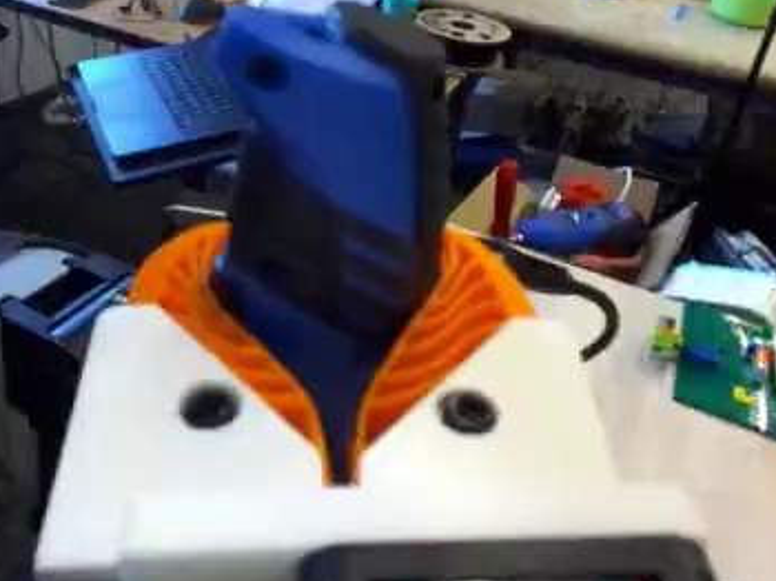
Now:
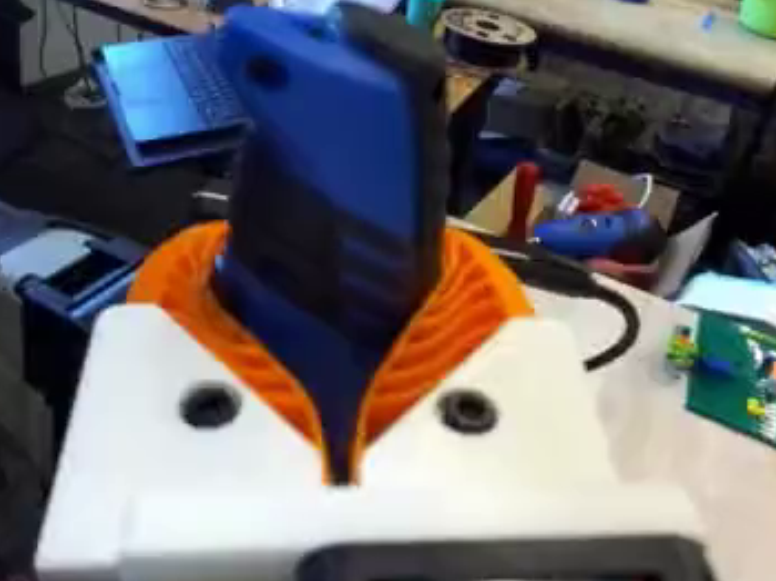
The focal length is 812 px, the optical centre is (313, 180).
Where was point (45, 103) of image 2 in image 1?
[22, 121]
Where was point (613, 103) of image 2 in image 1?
[591, 97]
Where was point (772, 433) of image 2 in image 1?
[760, 421]
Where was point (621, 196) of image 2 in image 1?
[602, 189]
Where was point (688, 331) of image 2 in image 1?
[672, 322]
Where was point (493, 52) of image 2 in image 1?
[470, 51]
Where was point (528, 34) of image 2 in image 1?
[503, 32]
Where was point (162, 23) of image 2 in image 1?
[138, 35]
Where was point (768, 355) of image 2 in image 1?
[752, 343]
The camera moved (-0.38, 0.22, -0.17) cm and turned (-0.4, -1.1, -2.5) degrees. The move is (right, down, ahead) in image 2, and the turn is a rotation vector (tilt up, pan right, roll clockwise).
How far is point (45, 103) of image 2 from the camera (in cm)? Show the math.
In image 1: (22, 121)
Lens distortion: small
Without the rotation = (22, 121) rotated by (0.4, 1.1, 2.5) degrees = (42, 103)
Disparity in x = 42 - 45 = -3 px, too small to triangulate
Estimated depth: about 300.5 cm
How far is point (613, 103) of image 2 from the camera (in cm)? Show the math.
In image 1: (591, 97)
Lens distortion: small
Without the rotation = (591, 97) rotated by (0.4, 1.1, 2.5) degrees = (612, 103)
Disparity in x = 612 - 613 = -1 px, too small to triangulate
Estimated depth: about 297.9 cm
